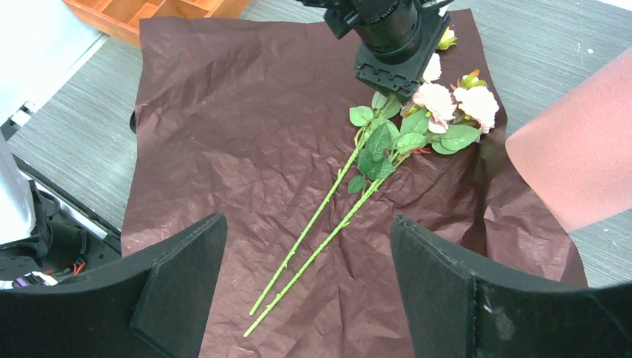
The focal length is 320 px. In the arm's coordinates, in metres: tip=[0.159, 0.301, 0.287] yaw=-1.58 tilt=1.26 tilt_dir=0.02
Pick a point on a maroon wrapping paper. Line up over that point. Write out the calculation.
Maroon wrapping paper: at (251, 89)
Going straight down, the gripper lands at: (328, 278)
Gap right in the picture ≈ -0.111 m
Gap up in the picture ≈ 0.280 m
Picture right, in the arm's axes = (cos(yaw), sin(yaw)) = (cos(-1.58), sin(-1.58)) = (-0.009, -1.000)
Picture up, in the arm's axes = (-sin(yaw), cos(yaw)) = (1.000, -0.009)
Move = gap right × picture right + gap up × picture up = -0.111 × (-0.009, -1.000) + 0.280 × (1.000, -0.009) = (0.281, 0.108) m
Target = tip + move = (0.159, 0.301) + (0.281, 0.108) = (0.440, 0.409) m
Distance to move = √(0.281² + 0.108²) = 0.301 m
Lined up before moving (within 0.02 m)? 0.301 ≥ 0.02, so no
